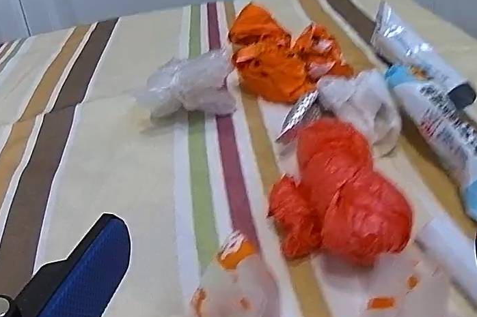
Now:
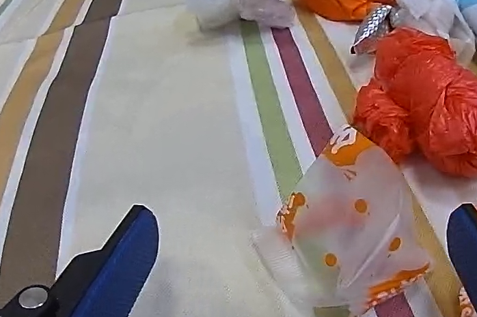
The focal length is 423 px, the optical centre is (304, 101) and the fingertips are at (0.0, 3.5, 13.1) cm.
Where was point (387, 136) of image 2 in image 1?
[291, 232]
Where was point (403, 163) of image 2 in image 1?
[312, 254]
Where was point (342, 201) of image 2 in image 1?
[230, 298]
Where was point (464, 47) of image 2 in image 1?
[388, 130]
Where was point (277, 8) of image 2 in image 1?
[218, 97]
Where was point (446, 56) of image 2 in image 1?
[349, 153]
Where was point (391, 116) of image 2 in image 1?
[296, 213]
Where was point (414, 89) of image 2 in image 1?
[314, 189]
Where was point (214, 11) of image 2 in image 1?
[159, 105]
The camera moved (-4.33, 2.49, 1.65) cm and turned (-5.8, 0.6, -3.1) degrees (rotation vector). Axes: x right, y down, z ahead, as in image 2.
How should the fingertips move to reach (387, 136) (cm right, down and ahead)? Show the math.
Match in image 1: (291, 232)
Lens distortion: small
Without the rotation = (291, 232) rotated by (5.8, -0.6, 3.1) degrees = (281, 185)
Disparity in x = 281 − 387 = -106 px
Pixels from centre = 281 − 304 = -23 px
Depth = (focal length × move right − pixels from centre × move ahead) ÷ disparity = (423 × (-4.33) − (-23) × 1.65) ÷ (-106) = (-1831.59 − (-37.95)) ÷ (-106) = -1793.64 ÷ (-106) = 16.9 cm
Right of the camera = (x − centre x) × depth ÷ focal length = (387 − 304) × 16.9 ÷ 423 = 3.3 cm
Down from the camera = (y − centre y) × depth ÷ focal length = (136 − 101) × 16.9 ÷ 423 = 1.4 cm
From the fingertips = (right, down, depth) − fingertips = (3.3, 1.4, 16.9) − (0.0, 3.5, 13.1) = (3.3, -2.1, 3.8) cm
If I closed now, would that point be between the fingertips? no
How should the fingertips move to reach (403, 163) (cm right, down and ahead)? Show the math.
Match in image 1: (312, 254)
Lens distortion: small
Without the rotation = (312, 254) rotated by (5.8, -0.6, 3.1) degrees = (300, 207)
Disparity in x = 300 − 403 = -103 px
Pixels from centre = 300 − 304 = -4 px
Depth = (focal length × move right − pixels from centre × move ahead) ÷ disparity = (423 × (-4.33) − (-4) × 1.65) ÷ (-103) = (-1831.59 − (-6.6)) ÷ (-103) = -1824.99 ÷ (-103) = 17.7 cm
Right of the camera = (x − centre x) × depth ÷ focal length = (403 − 304) × 17.7 ÷ 423 = 4.1 cm
Down from the camera = (y − centre y) × depth ÷ focal length = (163 − 101) × 17.7 ÷ 423 = 2.6 cm
From the fingertips = (right, down, depth) − fingertips = (4.1, 2.6, 17.7) − (0.0, 3.5, 13.1) = (4.1, -0.9, 4.6) cm
If I closed now, would that point be between the fingertips? no
